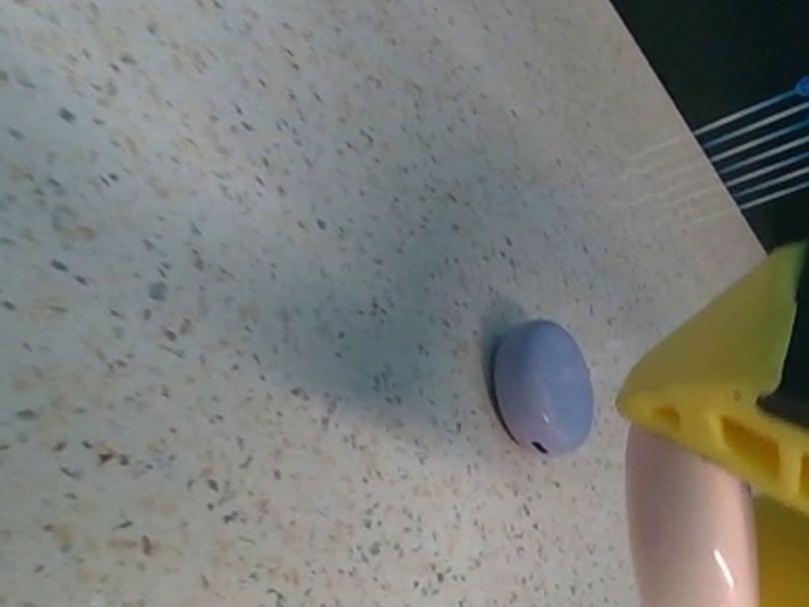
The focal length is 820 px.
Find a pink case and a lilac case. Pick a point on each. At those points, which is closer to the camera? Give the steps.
Pink case: at (691, 539), depth: about 13.6 cm
Lilac case: at (545, 384), depth: about 27.6 cm
Comparison: 13.6 < 27.6
Answer: pink case
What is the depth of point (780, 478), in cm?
12.8
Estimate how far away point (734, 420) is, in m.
0.13
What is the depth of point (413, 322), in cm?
25.2
